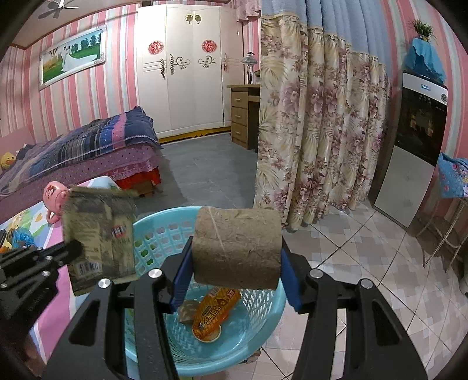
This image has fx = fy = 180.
To grasp the brown cardboard roll, what opening width is needed (cm)? 5.4
In this picture, how far from the camera is the cardboard scrap (cm)? 31.2
For my depth test, please say which of the brown cardboard roll and the orange wrapper is the farther object. orange wrapper
